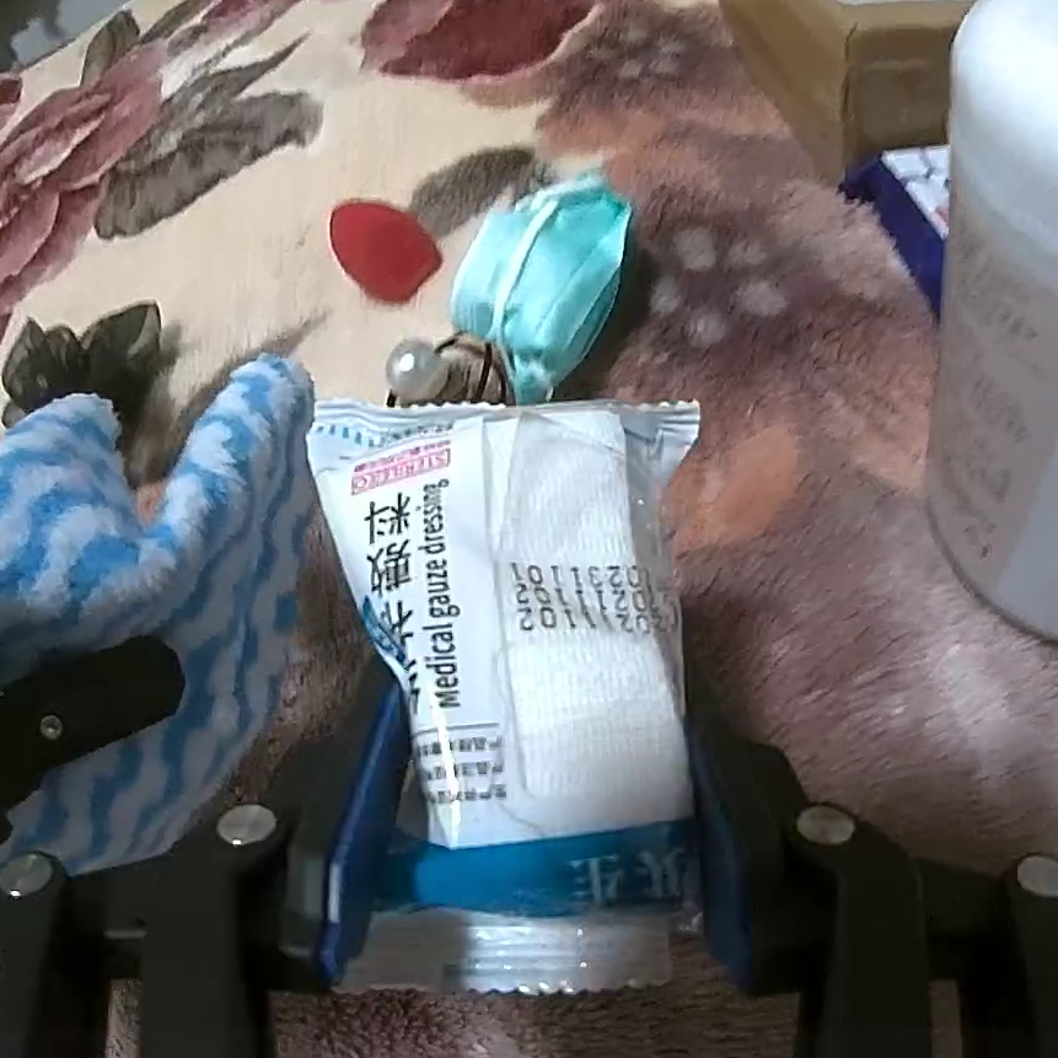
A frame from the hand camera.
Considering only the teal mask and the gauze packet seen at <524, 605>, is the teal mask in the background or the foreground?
The background.
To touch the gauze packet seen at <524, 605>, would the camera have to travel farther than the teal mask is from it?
No.
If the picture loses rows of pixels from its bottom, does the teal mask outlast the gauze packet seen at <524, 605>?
Yes.
